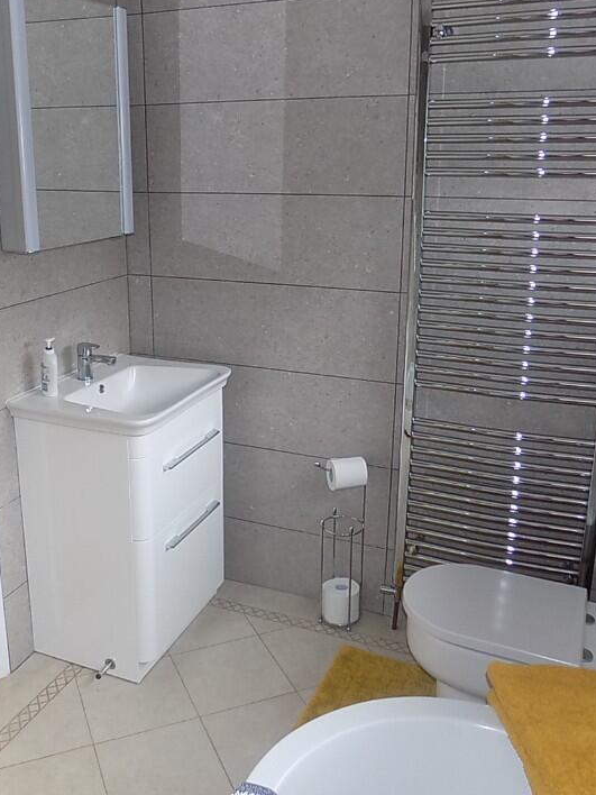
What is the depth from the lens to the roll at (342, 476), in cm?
249.7
